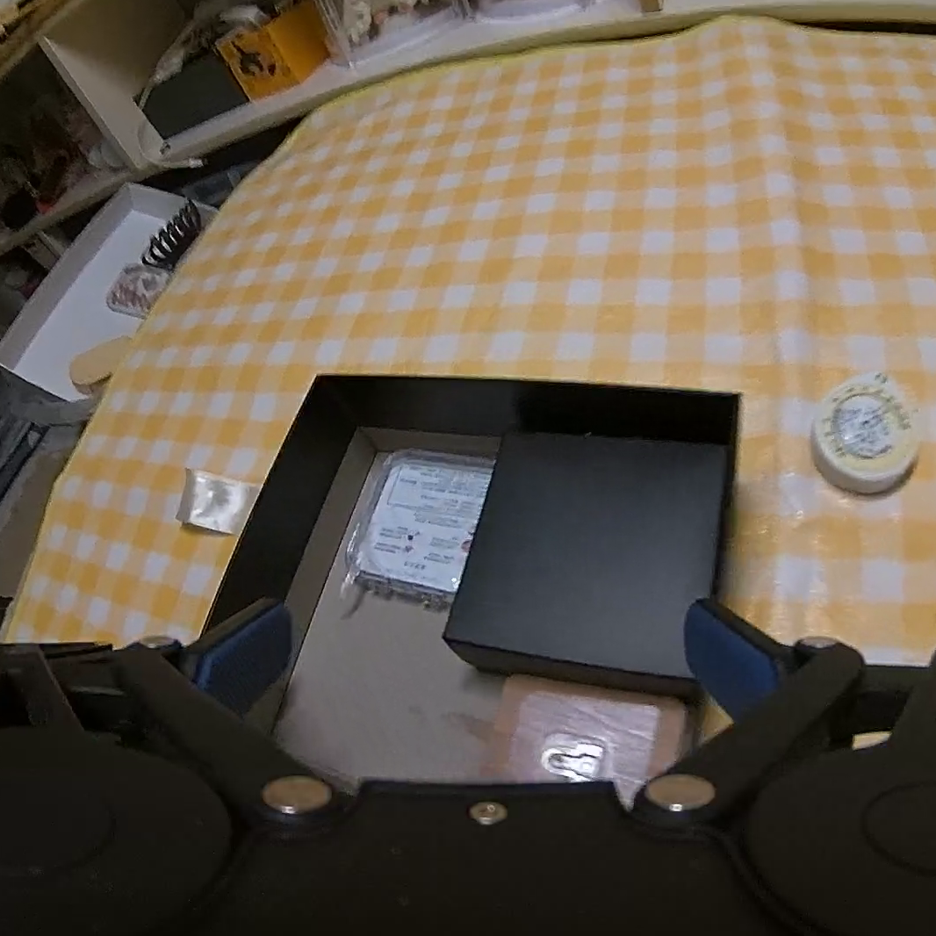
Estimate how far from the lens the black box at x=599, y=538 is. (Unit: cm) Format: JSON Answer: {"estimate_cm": 24.8}
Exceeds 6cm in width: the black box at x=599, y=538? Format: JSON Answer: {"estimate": true}
